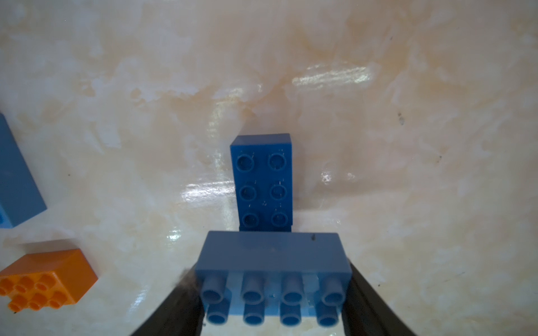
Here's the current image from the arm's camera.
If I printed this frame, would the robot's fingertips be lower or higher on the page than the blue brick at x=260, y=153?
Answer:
Lower
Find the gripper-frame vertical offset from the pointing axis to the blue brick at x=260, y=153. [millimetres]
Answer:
Up by 49mm
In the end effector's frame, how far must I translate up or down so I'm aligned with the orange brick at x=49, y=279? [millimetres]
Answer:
Down by 39mm
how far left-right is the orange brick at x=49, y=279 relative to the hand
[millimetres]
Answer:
Left by 155mm
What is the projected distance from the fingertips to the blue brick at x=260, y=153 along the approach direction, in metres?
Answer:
About 0.026m
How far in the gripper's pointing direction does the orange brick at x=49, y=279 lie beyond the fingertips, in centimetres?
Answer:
About 2.0cm
